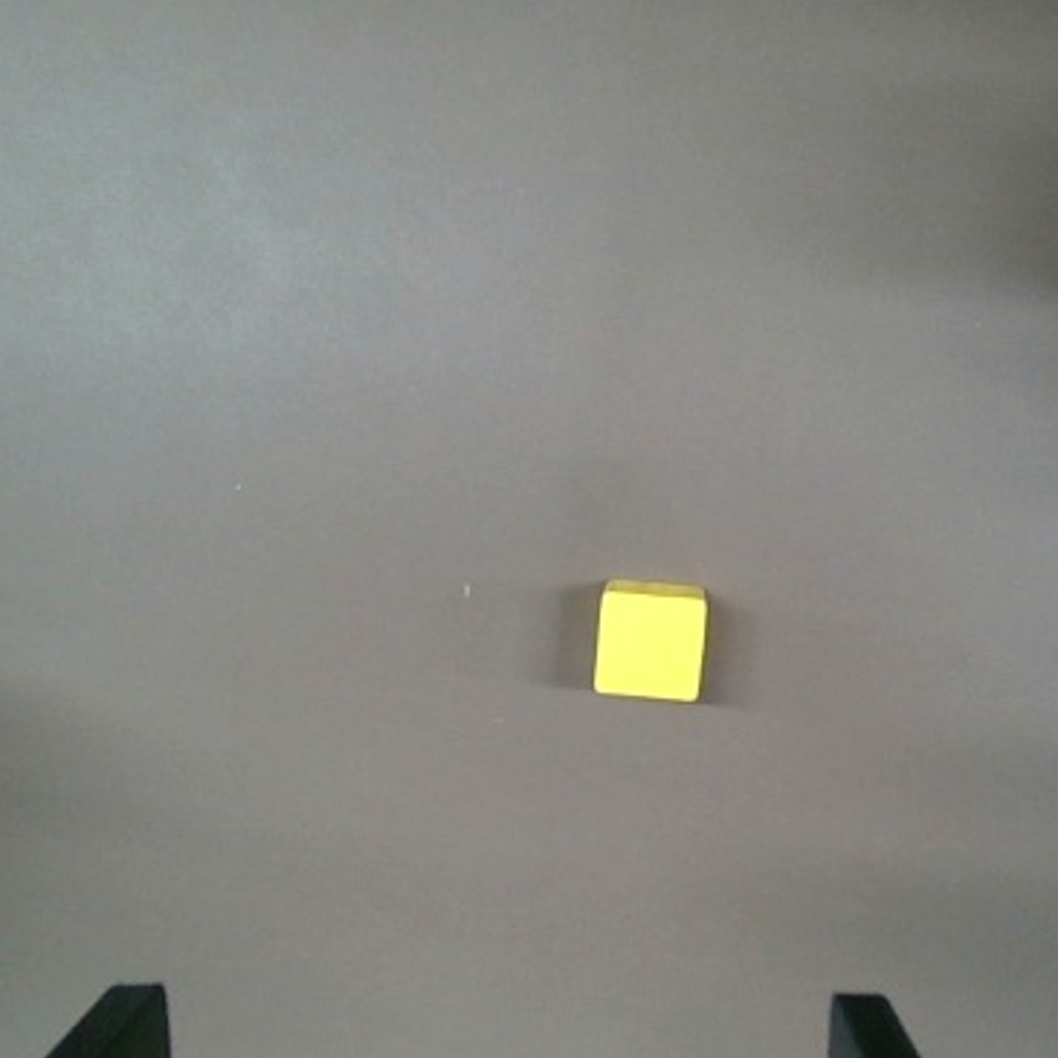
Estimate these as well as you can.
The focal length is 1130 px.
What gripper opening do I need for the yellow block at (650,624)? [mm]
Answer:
49 mm
